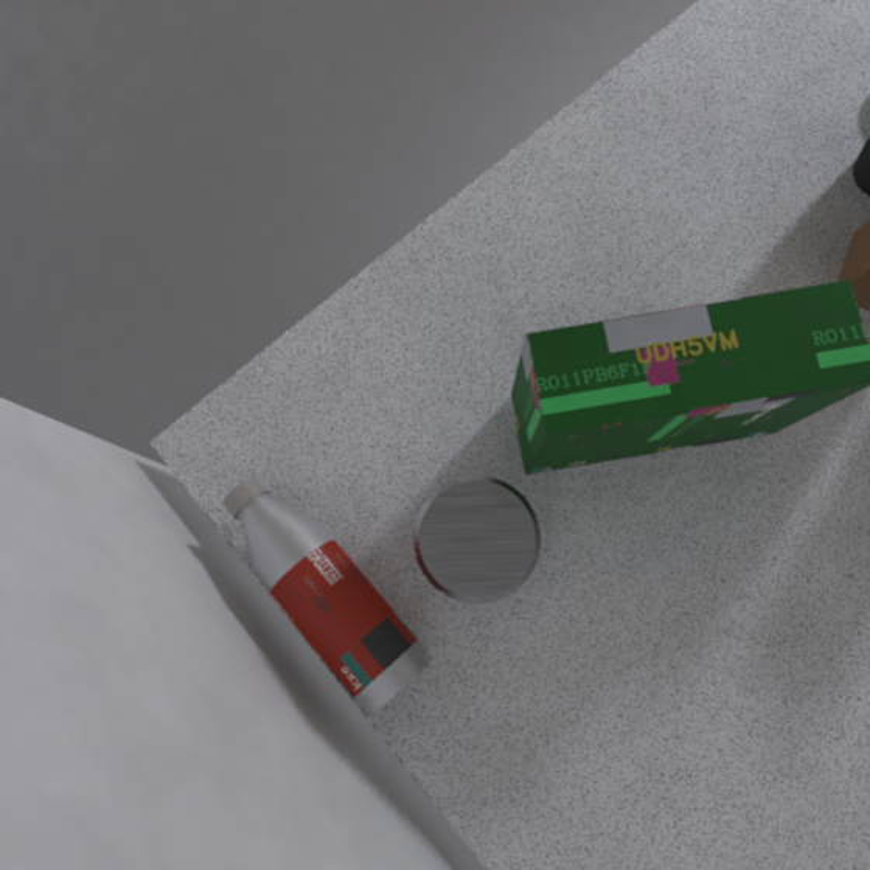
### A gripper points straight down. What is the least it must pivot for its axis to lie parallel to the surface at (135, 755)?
Approximately 0 deg.

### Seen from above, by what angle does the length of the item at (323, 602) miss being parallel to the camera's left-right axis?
Approximately 49 deg.

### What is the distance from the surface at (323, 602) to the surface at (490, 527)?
Approximately 12 cm.

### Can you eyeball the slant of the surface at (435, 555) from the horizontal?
Approximately 0 deg.

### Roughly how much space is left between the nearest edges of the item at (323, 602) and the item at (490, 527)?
Approximately 3 cm.

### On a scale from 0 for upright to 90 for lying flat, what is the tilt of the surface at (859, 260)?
Approximately 0 deg.

